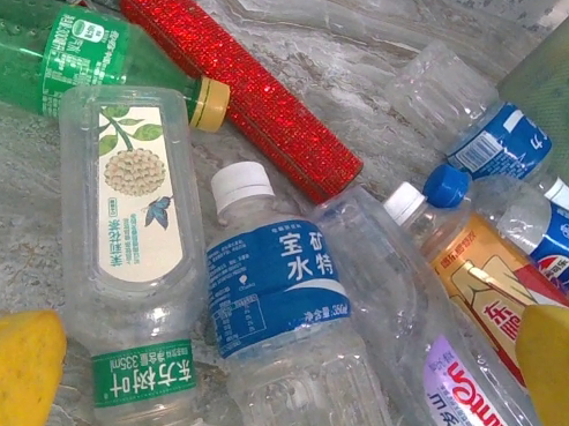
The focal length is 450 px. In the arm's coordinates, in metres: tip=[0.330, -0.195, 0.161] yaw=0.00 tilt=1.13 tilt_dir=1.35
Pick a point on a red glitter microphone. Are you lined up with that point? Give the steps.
Red glitter microphone: at (241, 82)
Where the gripper would land if lowered straight down: (172, 404)
Offset right in the picture ≈ 0.016 m
Offset up in the picture ≈ 0.175 m
Picture right, in the arm's axes = (cos(yaw), sin(yaw)) = (cos(0.00), sin(0.00)) = (1.000, 0.000)
Picture up, in the arm's axes = (-sin(yaw), cos(yaw)) = (0.000, 1.000)
Move = offset right × picture right + offset up × picture up = 0.016 × (1.000, 0.000) + 0.175 × (0.000, 1.000) = (0.016, 0.175) m
New position = tip + move = (0.330, -0.195) + (0.016, 0.175) = (0.346, -0.020) m
Distance to move = √(0.016² + 0.175²) = 0.176 m
Lined up (within 0.02 m)? 0.176 ≥ 0.02, so no
